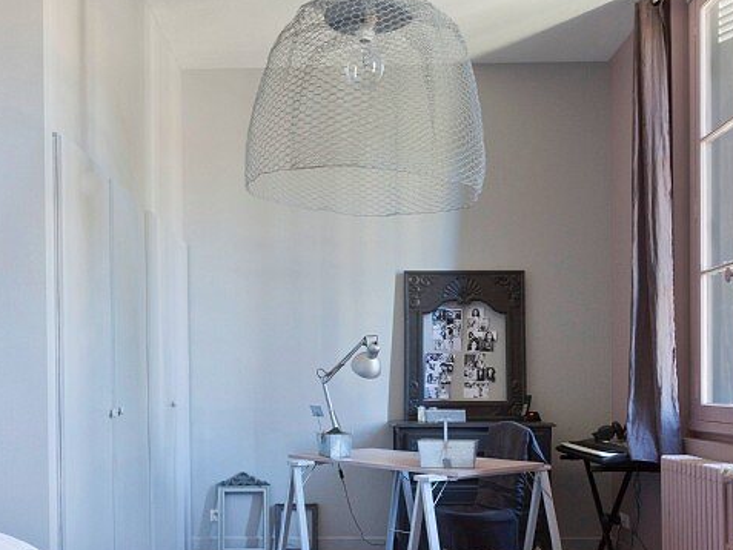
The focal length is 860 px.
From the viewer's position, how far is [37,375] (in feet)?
9.47

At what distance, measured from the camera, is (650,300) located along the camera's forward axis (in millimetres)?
4404

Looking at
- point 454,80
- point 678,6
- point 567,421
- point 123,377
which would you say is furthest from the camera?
point 567,421

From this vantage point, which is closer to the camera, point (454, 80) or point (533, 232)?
point (454, 80)

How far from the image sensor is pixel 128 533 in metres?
3.73

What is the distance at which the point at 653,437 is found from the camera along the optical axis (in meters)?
4.31

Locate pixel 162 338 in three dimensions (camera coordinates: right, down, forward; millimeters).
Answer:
(-1137, 362, 4747)

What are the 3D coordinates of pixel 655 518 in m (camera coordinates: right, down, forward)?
(1.58, 1.35, 4.68)

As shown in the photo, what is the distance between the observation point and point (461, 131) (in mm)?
2744

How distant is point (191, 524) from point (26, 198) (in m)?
2.94

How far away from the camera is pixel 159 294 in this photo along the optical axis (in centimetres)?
469

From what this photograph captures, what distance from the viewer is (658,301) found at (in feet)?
14.2

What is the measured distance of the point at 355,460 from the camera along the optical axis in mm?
3973

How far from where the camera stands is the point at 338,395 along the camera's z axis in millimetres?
5395

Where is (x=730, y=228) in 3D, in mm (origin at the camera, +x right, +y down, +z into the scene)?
(1675, -204, 4065)

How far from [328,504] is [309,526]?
177 mm

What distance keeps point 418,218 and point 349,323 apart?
2.59 feet

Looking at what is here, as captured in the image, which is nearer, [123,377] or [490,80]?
[123,377]

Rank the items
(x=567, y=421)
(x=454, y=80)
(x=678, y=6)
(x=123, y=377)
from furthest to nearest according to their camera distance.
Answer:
(x=567, y=421) → (x=678, y=6) → (x=123, y=377) → (x=454, y=80)

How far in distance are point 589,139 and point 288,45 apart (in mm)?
3446

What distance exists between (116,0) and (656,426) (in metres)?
3.28

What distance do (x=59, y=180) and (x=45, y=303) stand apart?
454mm

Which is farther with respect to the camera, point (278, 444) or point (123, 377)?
point (278, 444)
